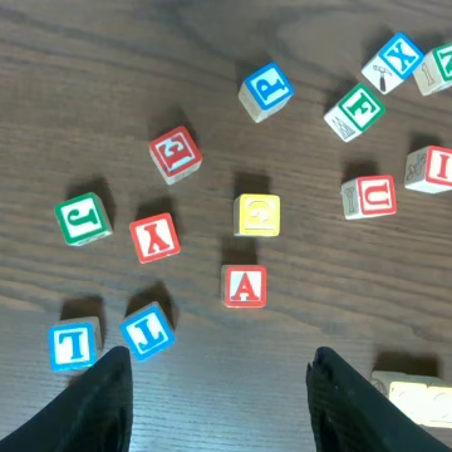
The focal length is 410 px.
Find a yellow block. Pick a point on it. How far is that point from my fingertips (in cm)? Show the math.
Where the fingertips would meet: at (213, 370), depth ≈ 9.5 cm
Yellow block: at (260, 206), depth ≈ 30.4 cm
Ahead = object depth - fingertip depth = 30.4 - 9.5 = 20.9 cm
Right of the fingertips ≈ 3.3 cm
Down from the fingertips ≈ -4.8 cm
Distance = √(ahead² + right² + down²) = √(20.9² + 3.3² + (-4.8)²) = 21.7 cm
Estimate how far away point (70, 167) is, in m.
0.32
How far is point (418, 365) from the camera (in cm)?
34.2
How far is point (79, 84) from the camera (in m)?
0.33
